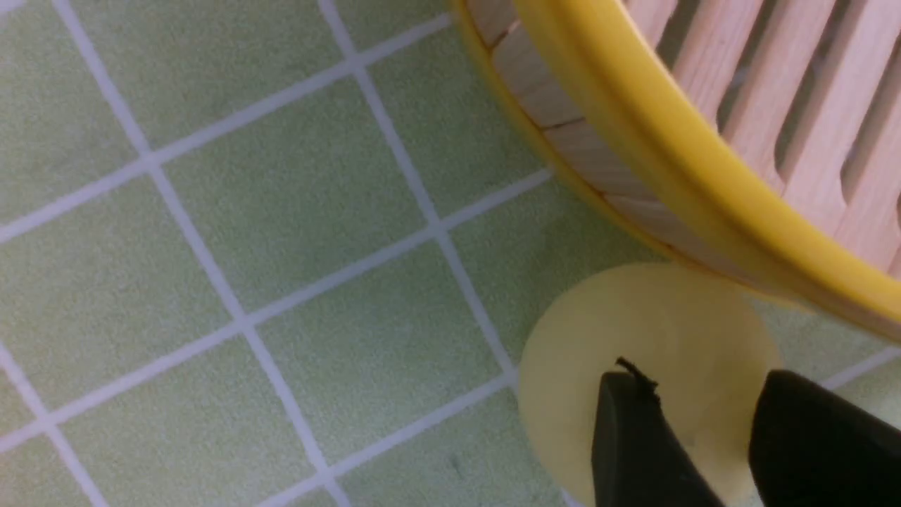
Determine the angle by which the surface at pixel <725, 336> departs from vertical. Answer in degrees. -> 61 deg.
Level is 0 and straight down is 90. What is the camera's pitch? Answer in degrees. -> 81 deg.
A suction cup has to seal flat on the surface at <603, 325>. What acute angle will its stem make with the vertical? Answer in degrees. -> 44 deg.
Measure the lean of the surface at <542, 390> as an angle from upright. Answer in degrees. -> 37 deg.
